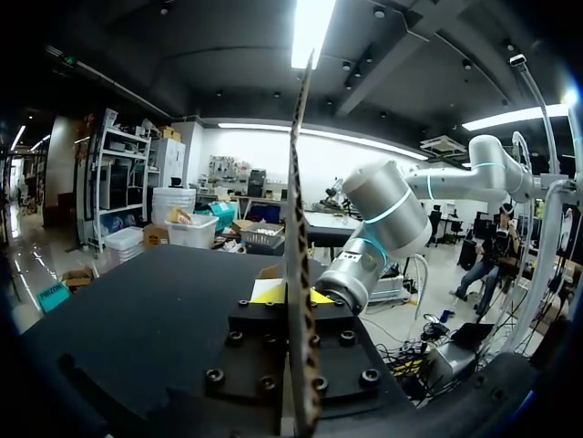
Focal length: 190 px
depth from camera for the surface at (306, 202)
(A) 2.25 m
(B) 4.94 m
B
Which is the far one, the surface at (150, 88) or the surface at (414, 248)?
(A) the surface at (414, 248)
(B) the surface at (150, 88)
B
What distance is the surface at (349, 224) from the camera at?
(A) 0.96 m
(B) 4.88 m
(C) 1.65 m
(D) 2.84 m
C
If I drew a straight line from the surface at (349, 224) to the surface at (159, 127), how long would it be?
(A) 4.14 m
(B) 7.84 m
A
